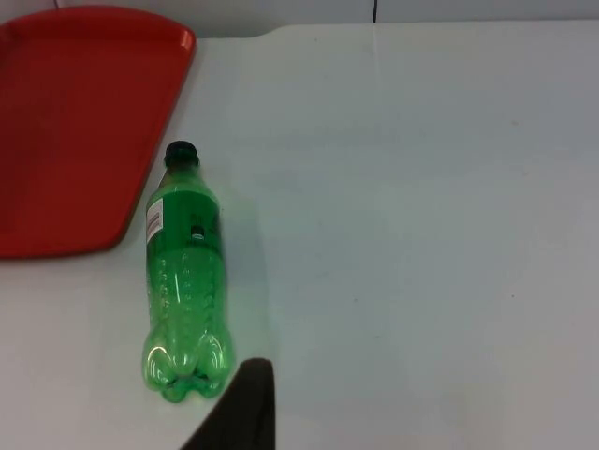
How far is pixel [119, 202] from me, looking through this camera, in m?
0.525 m.
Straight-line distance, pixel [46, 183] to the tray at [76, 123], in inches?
3.5 in.
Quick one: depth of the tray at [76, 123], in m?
0.601 m.
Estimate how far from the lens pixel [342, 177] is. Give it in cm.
54.5 cm.
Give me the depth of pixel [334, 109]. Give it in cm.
61.2 cm.
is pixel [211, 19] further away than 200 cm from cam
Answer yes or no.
No.
